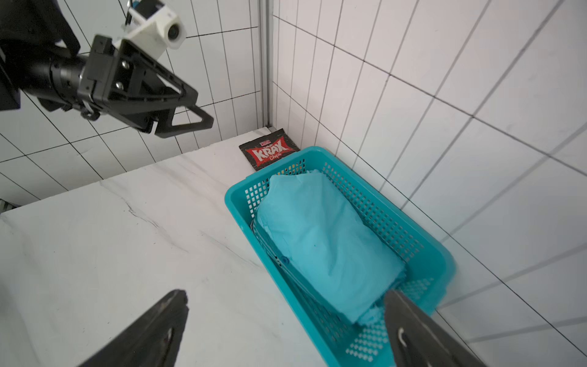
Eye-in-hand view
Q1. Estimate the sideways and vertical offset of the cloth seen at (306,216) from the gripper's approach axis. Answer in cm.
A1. 3.3 centimeters to the right; 12.8 centimeters down

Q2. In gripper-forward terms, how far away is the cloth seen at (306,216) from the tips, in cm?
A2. 24.7 centimeters

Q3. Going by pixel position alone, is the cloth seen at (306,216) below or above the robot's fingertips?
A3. above

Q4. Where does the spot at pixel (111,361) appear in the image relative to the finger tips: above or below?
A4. below

